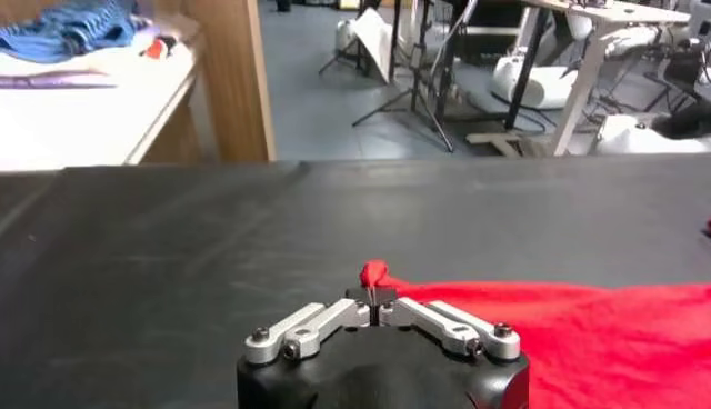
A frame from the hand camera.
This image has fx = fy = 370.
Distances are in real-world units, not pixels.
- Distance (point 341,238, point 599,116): 2.79 meters
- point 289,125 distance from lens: 2.25 meters
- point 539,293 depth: 0.25 meters
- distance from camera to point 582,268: 0.28 meters
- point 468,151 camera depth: 2.03 meters
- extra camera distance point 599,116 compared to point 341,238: 2.15 meters
